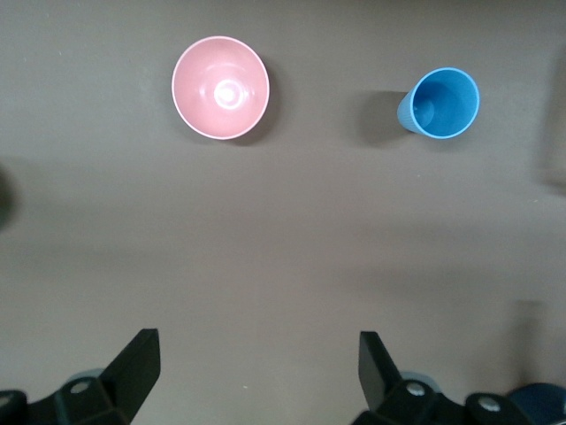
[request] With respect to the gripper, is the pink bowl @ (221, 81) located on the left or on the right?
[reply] left
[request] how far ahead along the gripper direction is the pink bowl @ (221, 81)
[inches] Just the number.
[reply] 14.5
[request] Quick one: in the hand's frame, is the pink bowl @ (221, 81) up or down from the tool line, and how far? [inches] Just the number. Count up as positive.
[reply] 8.4
